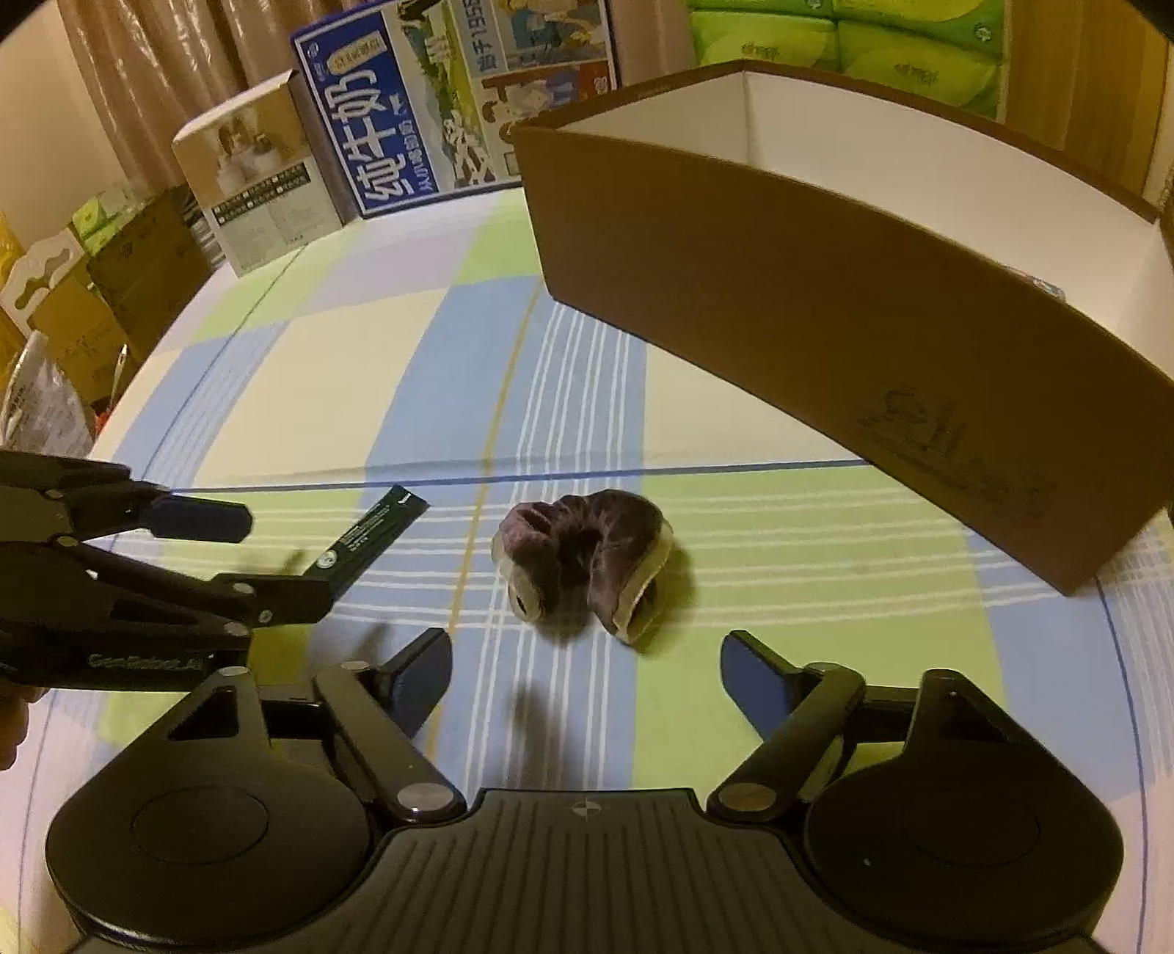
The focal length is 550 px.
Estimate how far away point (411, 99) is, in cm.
38.1
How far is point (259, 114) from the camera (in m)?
0.35
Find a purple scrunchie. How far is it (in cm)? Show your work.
Pixel: (588, 566)
Edge pixels: (492, 542), (658, 574)
Apparent size = √((658 − 492)² + (574 − 542)²) = 169 px
Real size ≈ 6.0 cm
Distance = focal length × real size ÷ apparent size = 550 × 6.0 ÷ 169 = 19.5 cm
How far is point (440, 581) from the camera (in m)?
0.24
